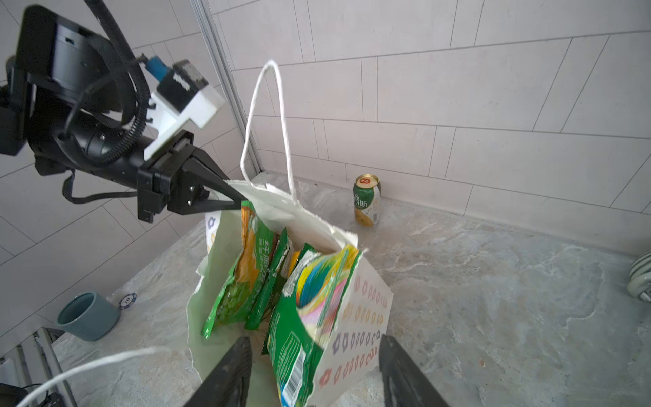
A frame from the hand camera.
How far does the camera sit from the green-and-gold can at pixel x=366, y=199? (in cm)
approximately 53.4 centimetres

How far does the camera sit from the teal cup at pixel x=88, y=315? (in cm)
approximately 46.8 centimetres

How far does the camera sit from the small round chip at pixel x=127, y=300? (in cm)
approximately 56.4 centimetres

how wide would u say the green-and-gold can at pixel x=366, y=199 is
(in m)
approximately 0.060 metres

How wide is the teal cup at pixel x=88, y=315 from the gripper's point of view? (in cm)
approximately 10.6 centimetres

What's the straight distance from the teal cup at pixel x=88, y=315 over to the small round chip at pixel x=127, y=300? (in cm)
approximately 9.6 centimetres

